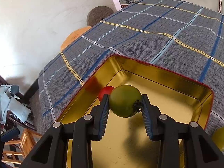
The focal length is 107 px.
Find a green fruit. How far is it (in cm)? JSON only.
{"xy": [125, 103], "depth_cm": 10.1}
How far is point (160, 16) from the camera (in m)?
0.323
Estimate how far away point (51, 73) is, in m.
0.295
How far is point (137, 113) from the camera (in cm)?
15.7
